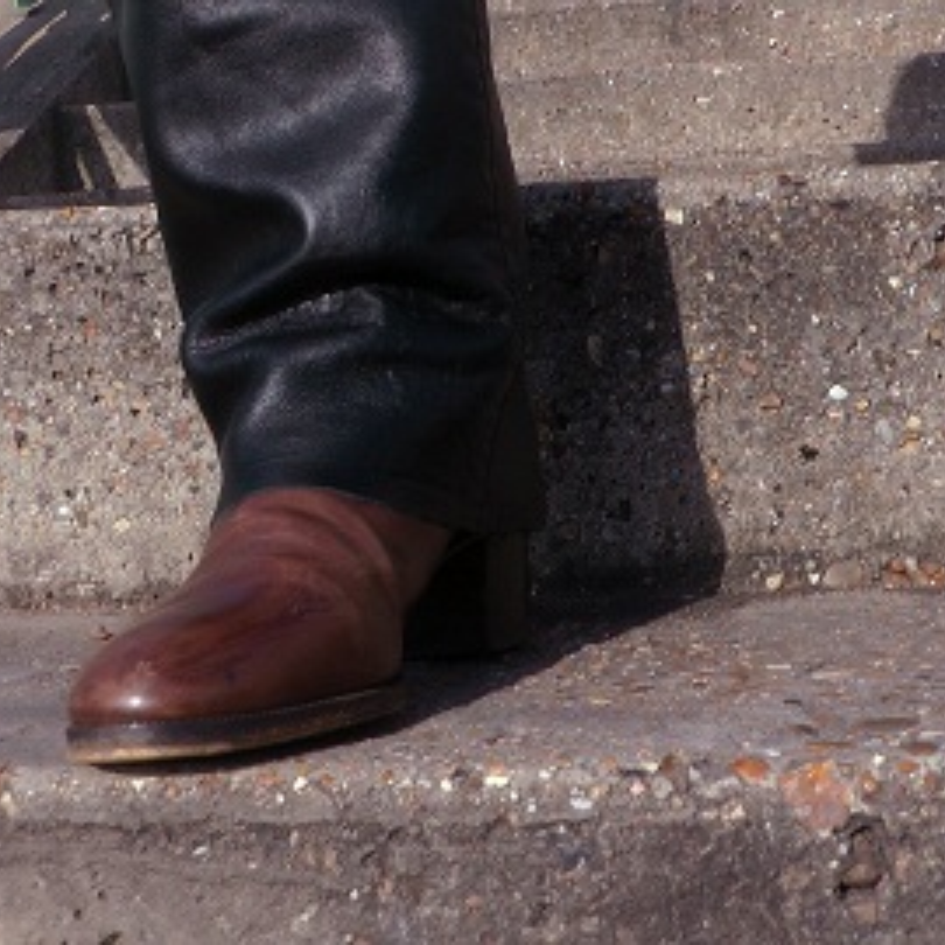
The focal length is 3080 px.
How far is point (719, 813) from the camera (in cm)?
125.0
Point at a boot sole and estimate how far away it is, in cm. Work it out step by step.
Pixel: (229, 729)
Opposite edges: (68, 754), (407, 701)
Size in the image = sqrt((407 - 68)^2 + (754 - 701)^2) = 343 px
Actual size: about 14.3 cm
Distance = focal length * actual size / size in the image = 3080 * 14.3 / 343 = 128.4 cm
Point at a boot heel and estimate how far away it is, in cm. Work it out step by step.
Pixel: (474, 600)
Opposite edges: (421, 656), (526, 537)
Size in the image = sqrt((526 - 421)^2 + (656 - 537)^2) = 159 px
Actual size: about 7.6 cm
Distance = focal length * actual size / size in the image = 3080 * 7.6 / 159 = 147.2 cm
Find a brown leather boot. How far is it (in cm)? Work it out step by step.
Pixel: (264, 635)
Opposite edges: (71, 750), (442, 530)
Size in the image = sqrt((442 - 71)^2 + (750 - 530)^2) = 431 px
Actual size: about 18.5 cm
Distance = focal length * actual size / size in the image = 3080 * 18.5 / 431 = 132.2 cm
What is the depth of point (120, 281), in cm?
164.5
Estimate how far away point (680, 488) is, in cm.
162.5
